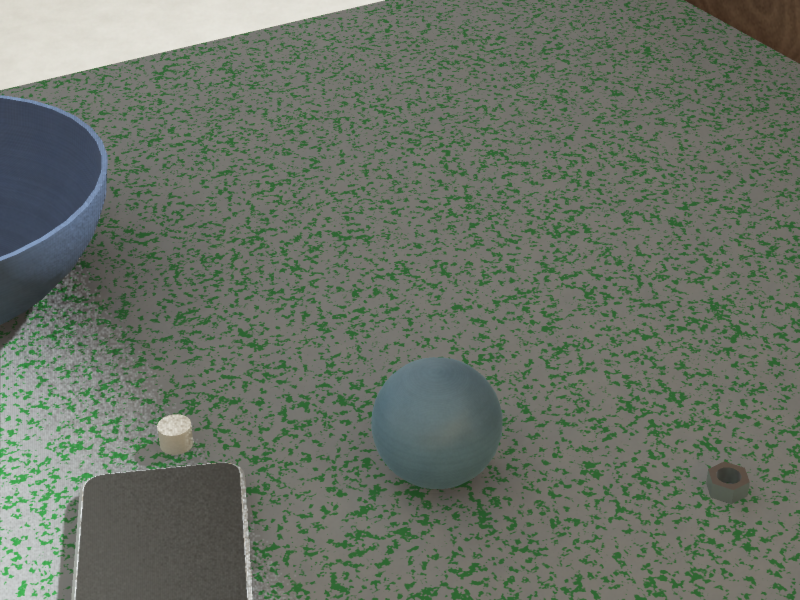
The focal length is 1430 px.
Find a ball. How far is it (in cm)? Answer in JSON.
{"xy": [436, 423], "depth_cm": 59.1}
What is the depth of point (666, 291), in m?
0.748
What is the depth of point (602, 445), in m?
0.648
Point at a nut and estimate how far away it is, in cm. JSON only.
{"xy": [729, 476], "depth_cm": 62.4}
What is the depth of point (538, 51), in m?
0.989
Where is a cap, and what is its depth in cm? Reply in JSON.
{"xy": [175, 434], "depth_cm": 64.2}
